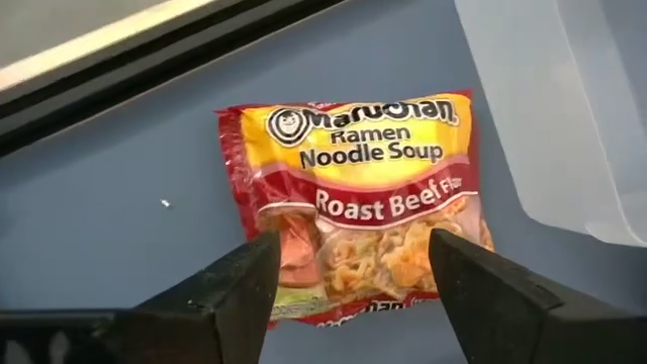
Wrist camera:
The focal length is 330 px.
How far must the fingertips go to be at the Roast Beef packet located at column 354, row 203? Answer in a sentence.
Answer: The distance from the fingertips to the Roast Beef packet located at column 354, row 203 is 3.5 centimeters.
